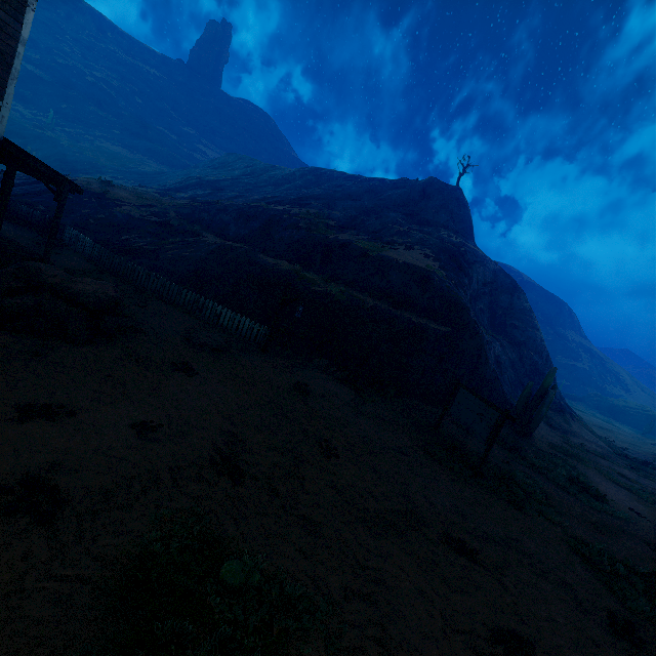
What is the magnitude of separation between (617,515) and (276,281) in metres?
16.9

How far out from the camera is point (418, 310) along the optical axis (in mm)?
19156

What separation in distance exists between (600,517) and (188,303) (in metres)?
17.6

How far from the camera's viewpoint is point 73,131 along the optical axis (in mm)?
76312

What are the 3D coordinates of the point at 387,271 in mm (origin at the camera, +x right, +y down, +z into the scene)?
(3691, -3501, 20188)

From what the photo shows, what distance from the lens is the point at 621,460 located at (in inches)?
919

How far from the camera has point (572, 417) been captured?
98.3ft

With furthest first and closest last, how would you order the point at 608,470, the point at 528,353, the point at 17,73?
the point at 528,353 → the point at 608,470 → the point at 17,73

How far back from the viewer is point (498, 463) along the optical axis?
12141 millimetres

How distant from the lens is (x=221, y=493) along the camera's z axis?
5297 millimetres

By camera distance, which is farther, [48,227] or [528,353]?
[528,353]

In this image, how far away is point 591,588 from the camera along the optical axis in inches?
269

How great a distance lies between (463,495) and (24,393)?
989 centimetres

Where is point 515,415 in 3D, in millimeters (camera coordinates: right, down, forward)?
(11121, 5210, 19500)

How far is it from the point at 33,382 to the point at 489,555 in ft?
30.9

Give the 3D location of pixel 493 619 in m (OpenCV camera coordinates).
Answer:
(2.53, 4.46, 5.02)

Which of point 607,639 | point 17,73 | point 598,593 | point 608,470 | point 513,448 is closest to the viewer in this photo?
point 607,639

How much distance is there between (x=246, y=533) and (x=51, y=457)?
2.99 m

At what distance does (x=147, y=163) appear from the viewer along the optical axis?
256 ft

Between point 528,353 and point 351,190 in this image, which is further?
point 351,190

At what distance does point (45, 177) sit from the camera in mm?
11516

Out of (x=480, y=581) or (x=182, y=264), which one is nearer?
(x=480, y=581)

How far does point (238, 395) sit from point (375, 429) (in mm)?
4607
